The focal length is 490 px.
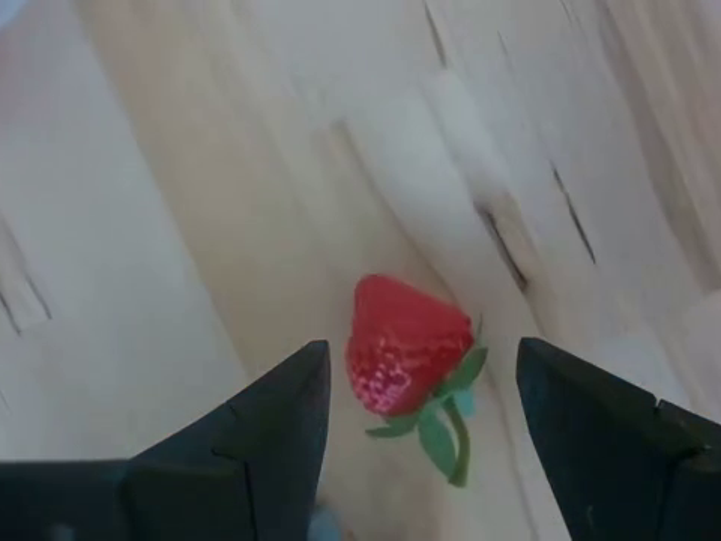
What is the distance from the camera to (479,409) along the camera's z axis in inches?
5.35

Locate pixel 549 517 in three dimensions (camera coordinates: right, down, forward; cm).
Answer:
(5.4, 7.1, 13.6)

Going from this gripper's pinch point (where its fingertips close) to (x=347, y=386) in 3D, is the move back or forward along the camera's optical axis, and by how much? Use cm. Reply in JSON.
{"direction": "forward", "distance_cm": 2.9}

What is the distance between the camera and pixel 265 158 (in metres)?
0.136

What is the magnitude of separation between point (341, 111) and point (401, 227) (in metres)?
0.036

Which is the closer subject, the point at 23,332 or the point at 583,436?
the point at 583,436

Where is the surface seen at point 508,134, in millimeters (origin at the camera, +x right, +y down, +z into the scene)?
(41, -37, 132)

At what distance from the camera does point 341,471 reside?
139 millimetres

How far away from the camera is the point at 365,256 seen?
0.446ft

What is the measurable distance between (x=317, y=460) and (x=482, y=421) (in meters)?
0.062

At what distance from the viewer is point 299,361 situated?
0.093m

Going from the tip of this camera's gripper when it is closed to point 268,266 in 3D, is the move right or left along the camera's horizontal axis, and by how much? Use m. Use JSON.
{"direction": "left", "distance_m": 0.041}

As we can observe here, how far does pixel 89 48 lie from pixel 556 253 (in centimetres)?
14.2

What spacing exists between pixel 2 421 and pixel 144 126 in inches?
3.74

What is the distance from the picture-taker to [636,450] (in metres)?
0.063

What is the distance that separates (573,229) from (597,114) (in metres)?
0.032

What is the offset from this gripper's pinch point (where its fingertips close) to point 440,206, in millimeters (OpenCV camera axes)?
(7, -37, 26)

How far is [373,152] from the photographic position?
5.30 inches

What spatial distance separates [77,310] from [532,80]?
0.143m

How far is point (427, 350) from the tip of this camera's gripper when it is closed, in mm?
7

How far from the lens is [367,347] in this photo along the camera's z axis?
11.7 centimetres

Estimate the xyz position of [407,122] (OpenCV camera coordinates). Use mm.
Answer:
(13, -41, 134)

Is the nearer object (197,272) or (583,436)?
(583,436)

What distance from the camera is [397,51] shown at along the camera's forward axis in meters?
0.133

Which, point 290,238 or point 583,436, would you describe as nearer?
point 583,436
